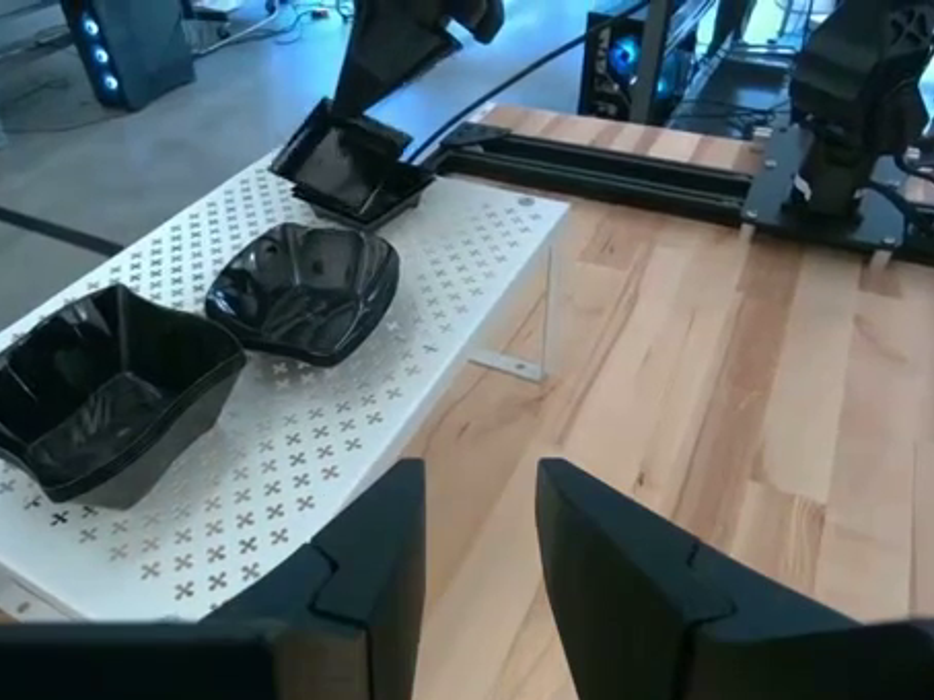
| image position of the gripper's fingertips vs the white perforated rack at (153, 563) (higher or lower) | higher |
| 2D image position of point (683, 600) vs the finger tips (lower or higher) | lower |
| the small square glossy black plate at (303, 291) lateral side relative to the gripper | left |
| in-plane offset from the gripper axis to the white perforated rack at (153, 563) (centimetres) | left: 10.5, then down: 8.5 |
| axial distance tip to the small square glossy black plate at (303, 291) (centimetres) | 23.0 |
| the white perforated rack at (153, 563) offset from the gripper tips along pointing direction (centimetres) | 9.9 |
